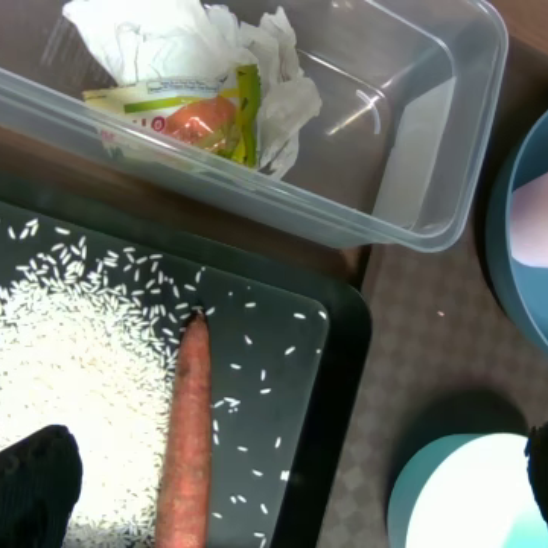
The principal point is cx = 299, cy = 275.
- Tell me the x, y, z offset in centimeters from the gripper's fingertips to the carrot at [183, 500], along camera axes x right, y down, z forward.
= [-5.9, 8.1, 15.5]
